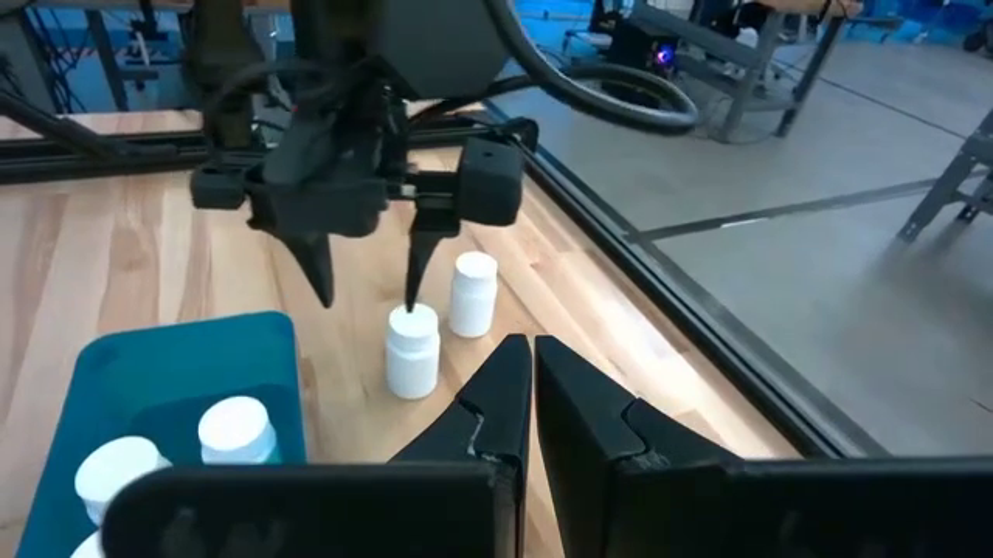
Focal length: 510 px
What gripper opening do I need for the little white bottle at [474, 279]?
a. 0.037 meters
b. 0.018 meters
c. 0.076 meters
a. 0.037 meters
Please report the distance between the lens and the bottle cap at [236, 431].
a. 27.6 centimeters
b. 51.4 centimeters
a. 27.6 centimeters
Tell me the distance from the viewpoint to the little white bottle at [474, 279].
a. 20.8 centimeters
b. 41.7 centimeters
b. 41.7 centimeters
